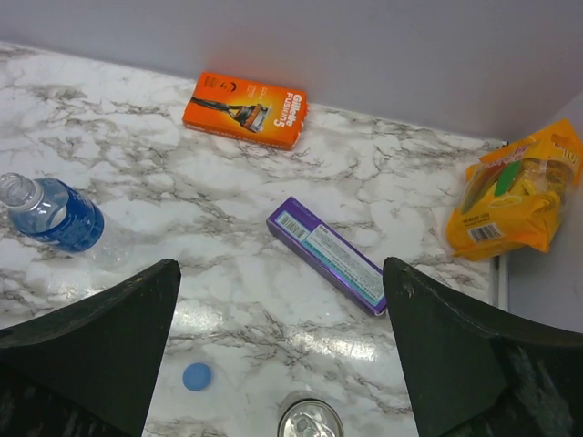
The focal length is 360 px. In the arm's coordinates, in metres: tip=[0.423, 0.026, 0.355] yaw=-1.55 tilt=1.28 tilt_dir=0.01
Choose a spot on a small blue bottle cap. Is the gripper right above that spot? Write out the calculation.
Small blue bottle cap: pixel (197, 375)
Where the gripper would land: (280, 339)
Offset right in the picture ≈ -0.102 m
Offset up in the picture ≈ -0.043 m
Picture right, in the arm's axes = (cos(yaw), sin(yaw)) = (cos(-1.55), sin(-1.55)) = (0.021, -1.000)
Picture up, in the arm's axes = (-sin(yaw), cos(yaw)) = (1.000, 0.021)
Move = offset right × picture right + offset up × picture up = -0.102 × (0.021, -1.000) + (-0.043) × (1.000, 0.021) = (-0.045, 0.101) m
New position = tip + move = (0.423, 0.026) + (-0.045, 0.101) = (0.378, 0.127) m
Length of the move = √((-0.045)² + 0.101²) = 0.111 m
Lined up (within 0.02 m)? 0.111 ≥ 0.02, so no
